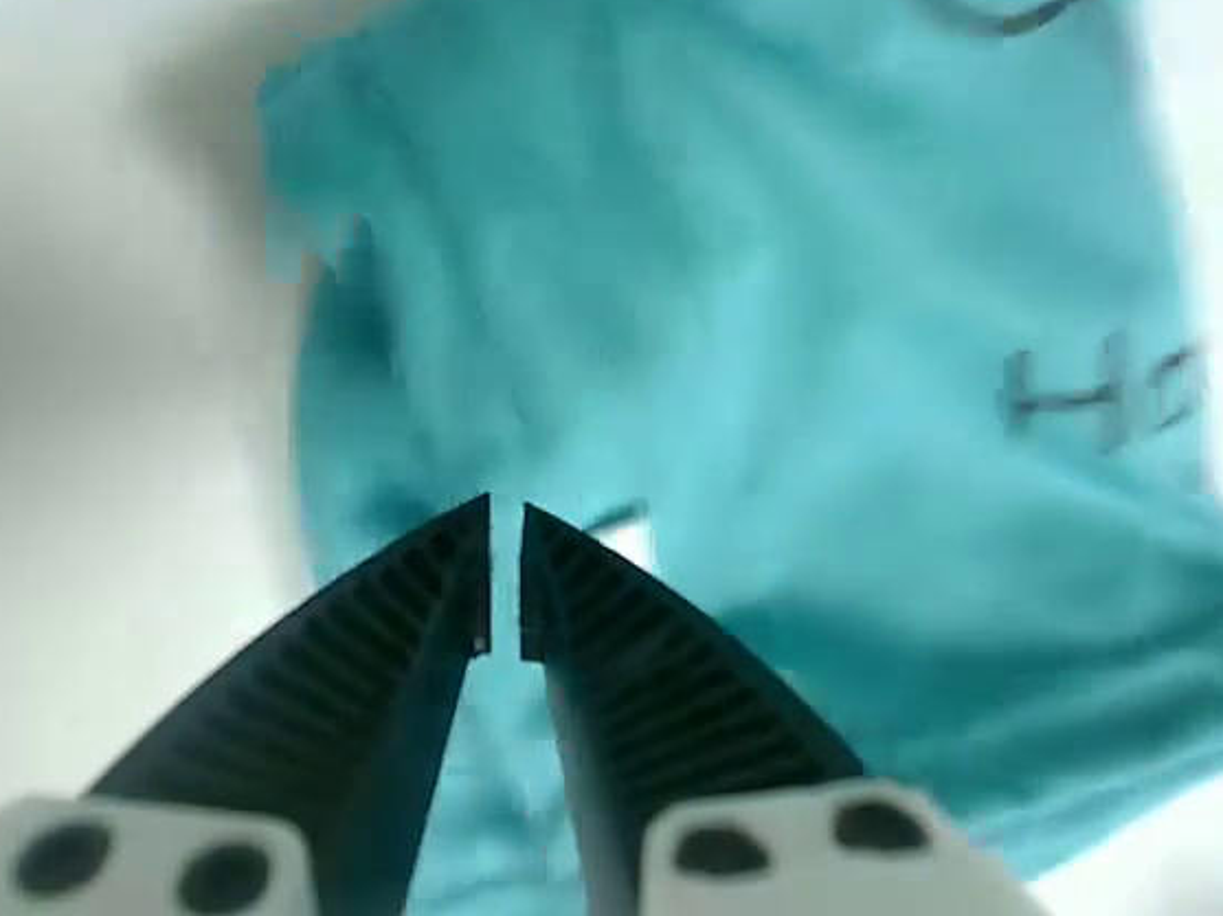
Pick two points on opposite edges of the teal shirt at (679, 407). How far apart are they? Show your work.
True span ~ 15.7 cm
Endpoints: (298, 474), (1194, 318)
Span in pixels = sqrt((1194 - 298)**2 + (474 - 318)**2) = 909 px
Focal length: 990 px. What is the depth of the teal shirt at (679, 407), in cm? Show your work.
Distance from the camera = focal length * true span / span in pixels = 990 * 15.7 / 909 = 17.1 cm
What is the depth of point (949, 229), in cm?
16.2
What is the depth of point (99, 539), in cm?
15.5
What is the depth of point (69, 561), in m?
0.15
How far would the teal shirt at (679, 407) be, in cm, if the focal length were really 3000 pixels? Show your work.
Distance from the camera = focal length * true span / span in pixels = 3000 * 15.7 / 909 = 51.8 cm
